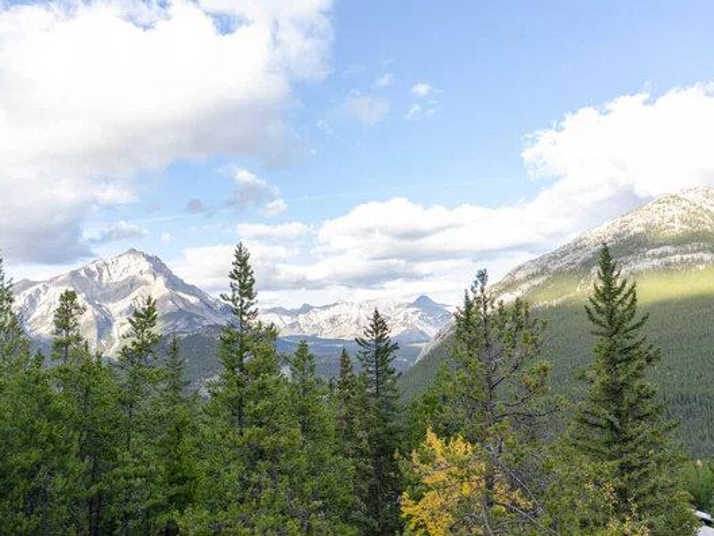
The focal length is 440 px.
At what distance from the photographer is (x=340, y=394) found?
156 feet

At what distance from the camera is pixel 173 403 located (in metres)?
38.0

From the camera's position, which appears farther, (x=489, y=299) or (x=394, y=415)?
(x=394, y=415)

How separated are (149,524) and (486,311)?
79.6 ft

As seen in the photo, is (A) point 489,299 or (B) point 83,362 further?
(B) point 83,362

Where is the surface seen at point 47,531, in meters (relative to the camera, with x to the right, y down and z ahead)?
(-15.22, 12.98, 21.05)

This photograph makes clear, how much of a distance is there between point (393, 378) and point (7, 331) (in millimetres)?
32239

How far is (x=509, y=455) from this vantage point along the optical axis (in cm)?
1146

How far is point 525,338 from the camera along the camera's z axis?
51.7ft

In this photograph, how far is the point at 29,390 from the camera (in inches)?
873

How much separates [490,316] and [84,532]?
2442 cm

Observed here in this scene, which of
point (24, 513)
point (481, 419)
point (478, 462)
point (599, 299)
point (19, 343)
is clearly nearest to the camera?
point (478, 462)

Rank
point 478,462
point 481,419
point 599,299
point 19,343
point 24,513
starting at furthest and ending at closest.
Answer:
point 19,343
point 599,299
point 24,513
point 481,419
point 478,462

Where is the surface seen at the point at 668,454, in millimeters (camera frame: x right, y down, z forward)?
(15991, 9588, 23113)

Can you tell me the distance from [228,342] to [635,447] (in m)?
21.7

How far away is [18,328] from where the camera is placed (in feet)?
124

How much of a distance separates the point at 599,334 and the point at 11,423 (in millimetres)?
30414

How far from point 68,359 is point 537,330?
3327cm

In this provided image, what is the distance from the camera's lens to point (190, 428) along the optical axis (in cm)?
3463

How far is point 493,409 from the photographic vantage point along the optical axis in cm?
1641

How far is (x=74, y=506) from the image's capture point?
23.1 m

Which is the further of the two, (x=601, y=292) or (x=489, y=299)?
(x=601, y=292)

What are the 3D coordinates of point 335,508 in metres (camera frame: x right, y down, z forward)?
(-1.43, 15.80, 28.75)
